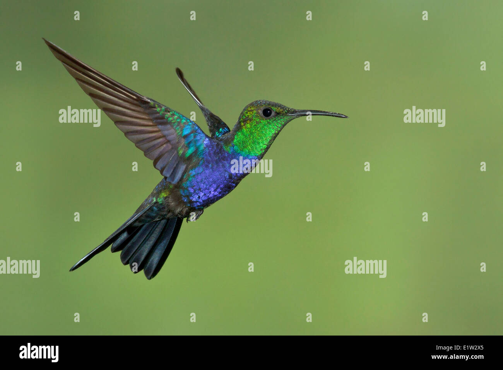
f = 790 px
In camera coordinates, the hummingbird at (176, 158) has a depth of 263 mm.
The camera sees the spot at pixel (99, 88) at a depth of 245 mm.
Along the camera's viewing axis, the spot at pixel (217, 175) is 257 mm out.
